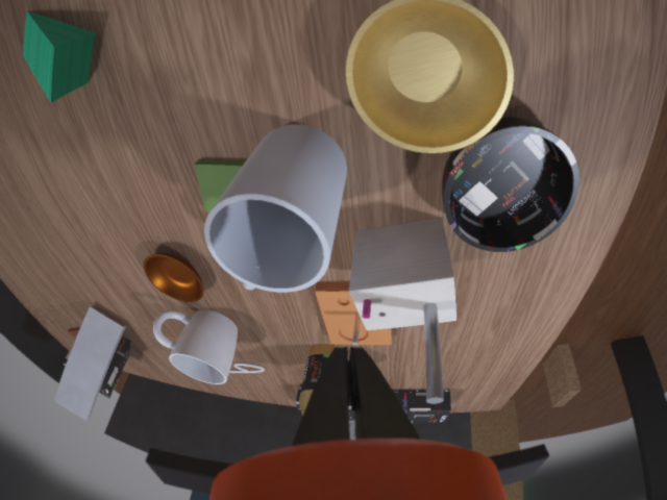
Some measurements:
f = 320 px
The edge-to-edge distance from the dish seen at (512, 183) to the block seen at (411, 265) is 0.010 metres.
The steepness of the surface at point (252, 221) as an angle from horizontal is 90 deg.
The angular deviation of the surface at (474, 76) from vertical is 48 deg.
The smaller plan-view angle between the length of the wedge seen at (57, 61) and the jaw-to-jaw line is 28 deg.
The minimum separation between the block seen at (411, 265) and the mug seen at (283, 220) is 0.036 metres.
